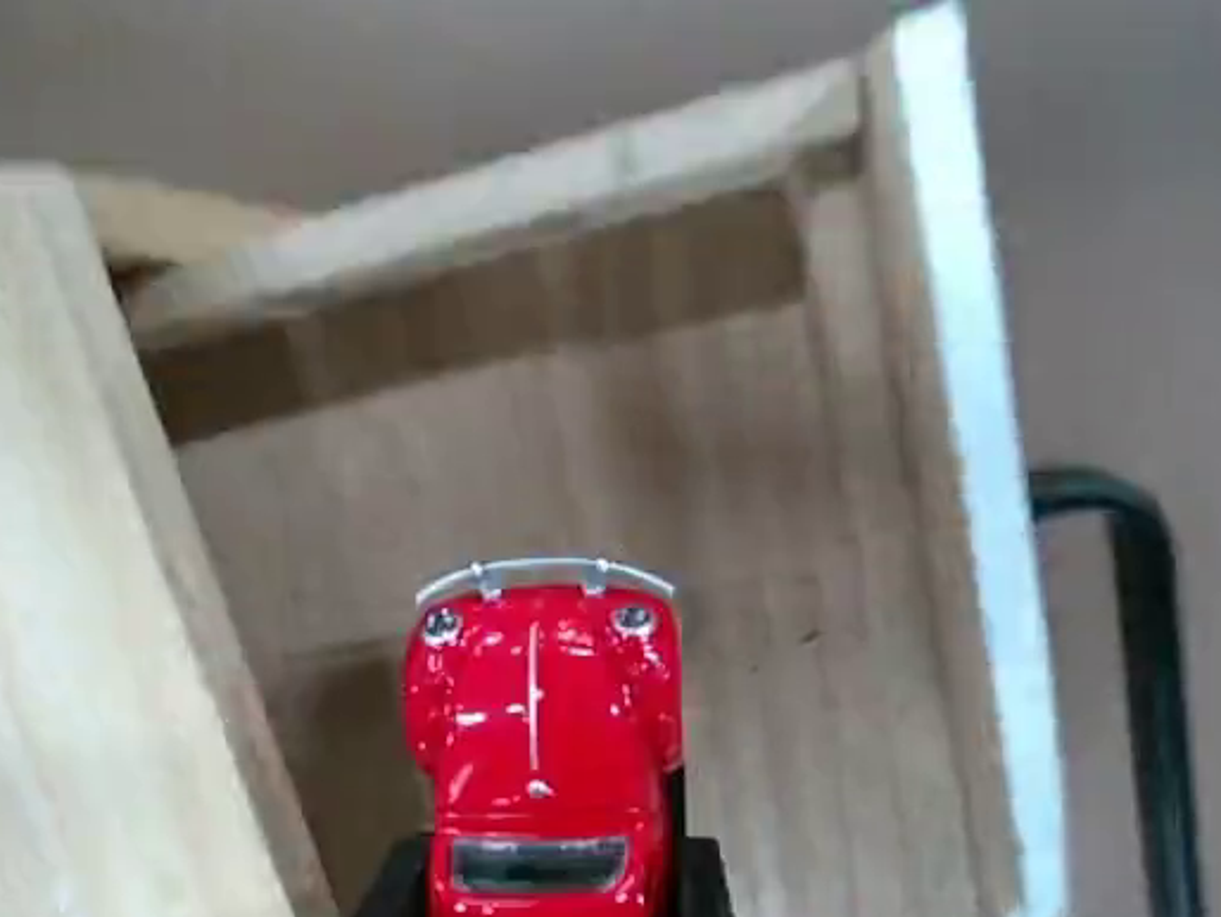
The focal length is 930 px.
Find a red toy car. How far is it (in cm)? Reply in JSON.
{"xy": [540, 682], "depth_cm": 13.6}
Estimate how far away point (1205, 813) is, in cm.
33.9
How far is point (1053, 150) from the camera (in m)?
0.28
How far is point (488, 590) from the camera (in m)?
0.15
